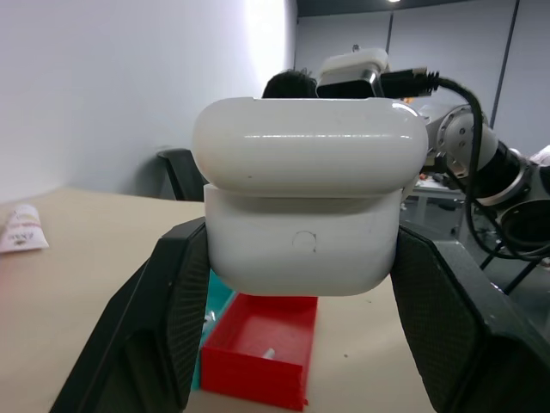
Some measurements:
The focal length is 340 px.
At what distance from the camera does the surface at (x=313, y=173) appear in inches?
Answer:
2.9 inches
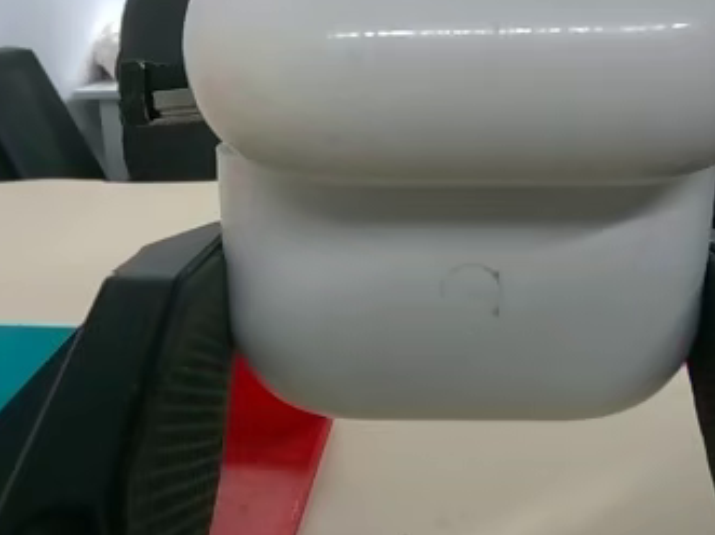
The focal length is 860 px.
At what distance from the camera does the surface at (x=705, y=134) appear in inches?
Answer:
2.8 inches
